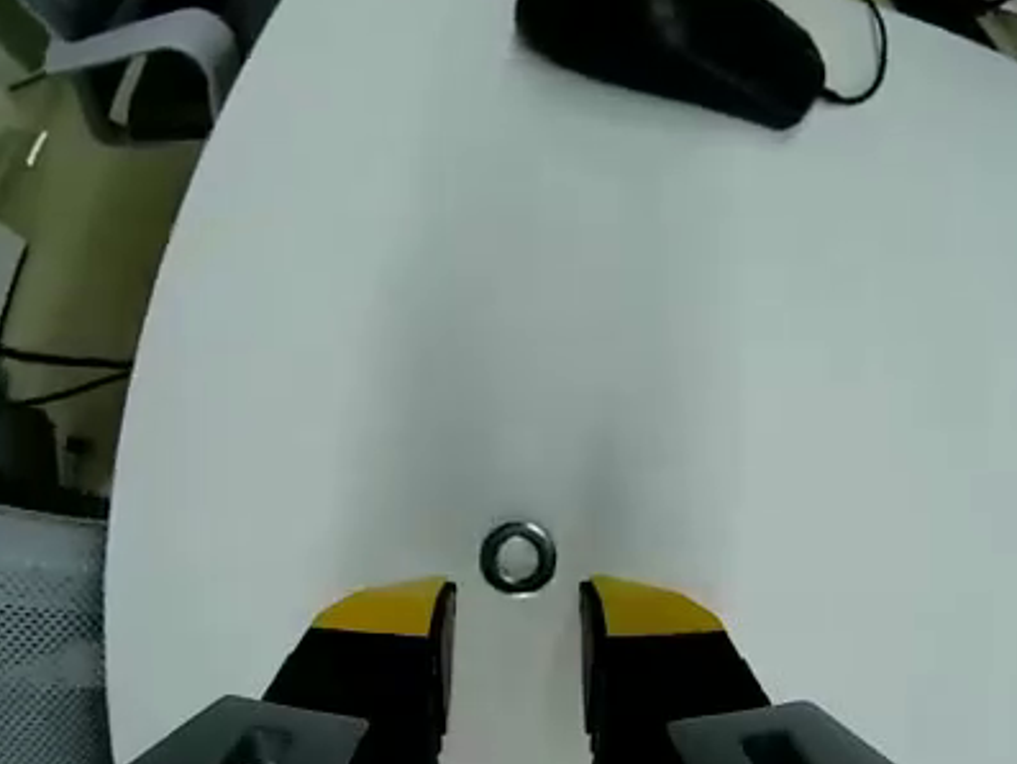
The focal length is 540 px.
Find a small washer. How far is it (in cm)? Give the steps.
Location: (516, 557)
Endpoints: (482, 557), (554, 557)
Size in pixels = 554 - 482 = 72 px
Real size ≈ 1.9 cm
Depth = focal length · real size / size in pixels = 540 · 1.9 / 72 = 14.2 cm
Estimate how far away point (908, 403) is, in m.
0.13
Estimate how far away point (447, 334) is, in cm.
15.3
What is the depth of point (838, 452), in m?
0.13
